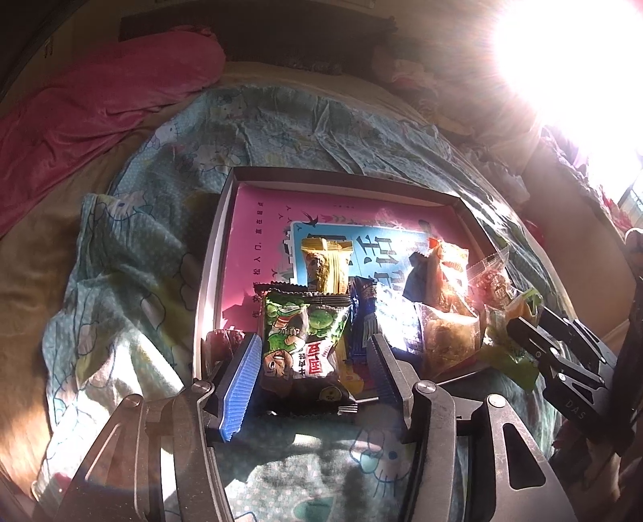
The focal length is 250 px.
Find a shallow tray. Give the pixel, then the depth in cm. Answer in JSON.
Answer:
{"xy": [217, 257], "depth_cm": 19.0}

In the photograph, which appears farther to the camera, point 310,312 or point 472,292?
point 472,292

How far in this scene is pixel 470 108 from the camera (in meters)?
1.165

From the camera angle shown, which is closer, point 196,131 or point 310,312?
point 310,312

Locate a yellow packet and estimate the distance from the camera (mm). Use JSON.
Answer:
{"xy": [326, 261], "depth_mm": 177}

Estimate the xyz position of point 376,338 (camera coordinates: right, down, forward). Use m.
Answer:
(0.028, 0.029, 0.109)

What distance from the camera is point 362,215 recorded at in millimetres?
267

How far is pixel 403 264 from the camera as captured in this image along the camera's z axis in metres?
0.234

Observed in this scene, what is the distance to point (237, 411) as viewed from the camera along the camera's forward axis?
0.236 ft

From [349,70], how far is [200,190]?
5.850 feet

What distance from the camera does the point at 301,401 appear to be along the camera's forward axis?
104 millimetres

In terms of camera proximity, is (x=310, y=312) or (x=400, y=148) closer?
(x=310, y=312)

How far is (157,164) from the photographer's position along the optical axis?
0.889 ft

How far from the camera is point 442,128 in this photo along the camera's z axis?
4.096ft

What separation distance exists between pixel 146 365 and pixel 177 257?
0.097 m

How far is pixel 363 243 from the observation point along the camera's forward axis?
9.47 inches

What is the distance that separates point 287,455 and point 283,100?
1.894 ft

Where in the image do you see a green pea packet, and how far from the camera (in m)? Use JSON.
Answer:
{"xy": [306, 345], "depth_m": 0.112}

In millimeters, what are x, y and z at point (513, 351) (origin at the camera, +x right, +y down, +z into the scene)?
(161, 62, 148)

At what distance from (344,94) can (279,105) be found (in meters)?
0.469
